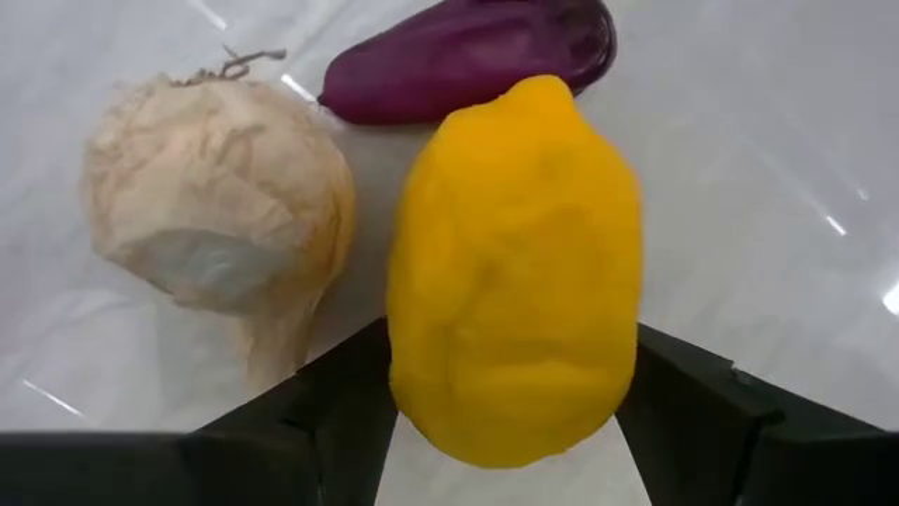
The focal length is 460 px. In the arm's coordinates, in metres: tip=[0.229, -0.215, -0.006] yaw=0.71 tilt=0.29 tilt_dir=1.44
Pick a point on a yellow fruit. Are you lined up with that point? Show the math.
Yellow fruit: at (513, 266)
Going straight down, the gripper lands at: (495, 336)
Error right in the image ≈ -0.010 m (measured parallel to the ground, though from here the point appears right of the landing spot)
Error up in the image ≈ 0.024 m
Image right, in the arm's axes = (cos(yaw), sin(yaw)) = (cos(0.71), sin(0.71)) = (0.758, 0.652)
Image up, in the arm's axes = (-sin(yaw), cos(yaw)) = (-0.652, 0.758)
Move = error right · image right + error up · image up = -0.010 · (0.758, 0.652) + 0.024 · (-0.652, 0.758) = (-0.023, 0.012) m
Goal = tip + move = (0.229, -0.215) + (-0.023, 0.012) = (0.206, -0.203) m
Length of the move = √((-0.023)² + 0.012²) = 0.026 m
Lined up (within 0.02 m)? 0.026 ≥ 0.02, so no
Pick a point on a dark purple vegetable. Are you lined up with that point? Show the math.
Dark purple vegetable: at (479, 63)
Going straight down, the gripper lands at: (495, 336)
Error right in the image ≈ -0.010 m
Error up in the image ≈ 0.057 m
Image right, in the arm's axes = (cos(yaw), sin(yaw)) = (cos(0.71), sin(0.71)) = (0.758, 0.652)
Image up, in the arm's axes = (-sin(yaw), cos(yaw)) = (-0.652, 0.758)
Move = error right · image right + error up · image up = -0.010 · (0.758, 0.652) + 0.057 · (-0.652, 0.758) = (-0.045, 0.037) m
Goal = tip + move = (0.229, -0.215) + (-0.045, 0.037) = (0.184, -0.178) m
Length of the move = √((-0.045)² + 0.037²) = 0.058 m
Lined up (within 0.02 m)? 0.058 ≥ 0.02, so no
